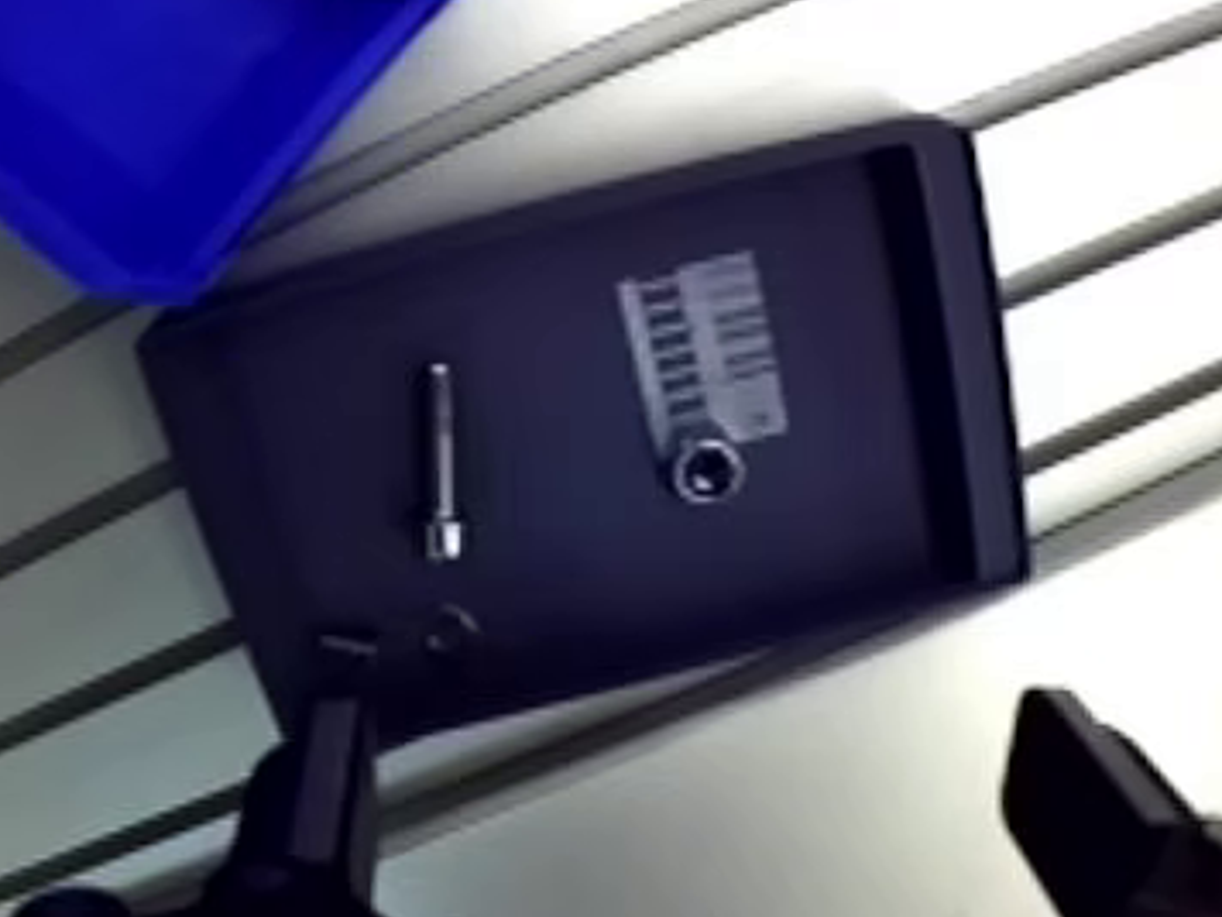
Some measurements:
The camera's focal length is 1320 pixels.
The real-world distance between the black tray at <911, 369> and the blue bin at <84, 63> is approximately 22.9 cm.
Measured along its longest side, the black tray at <911, 369> is about 21.0 cm.
From where the picture was taken, the blue bin at <84, 63> is about 30.7 cm away.
The distance from the long slim bolt at <444, 465> to the white barcode label at <695, 334> is 7.3 cm.
In this image, the depth of the long slim bolt at <444, 465> is roughly 33.8 cm.
